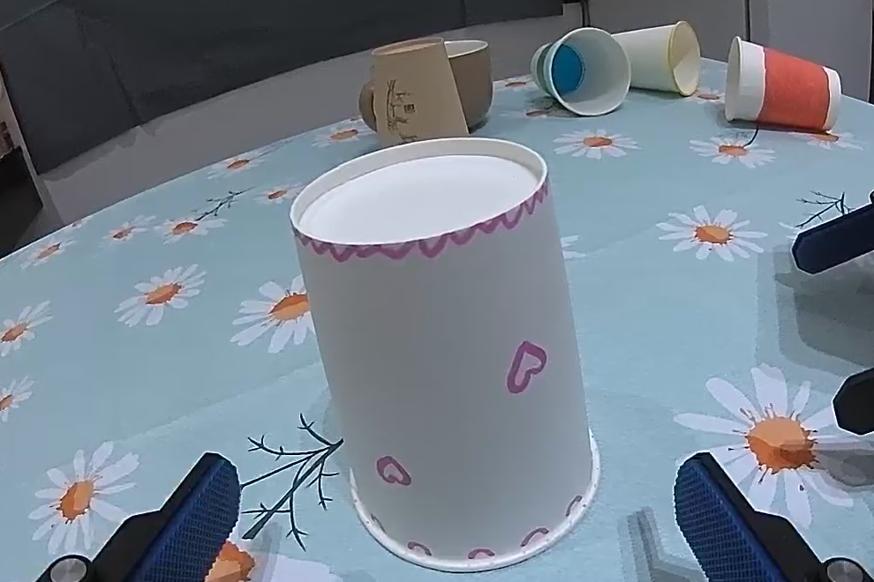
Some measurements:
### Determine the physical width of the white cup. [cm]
5.5 centimeters

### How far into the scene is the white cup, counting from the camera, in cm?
9.9 centimeters

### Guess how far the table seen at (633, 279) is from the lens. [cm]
22.4 centimeters

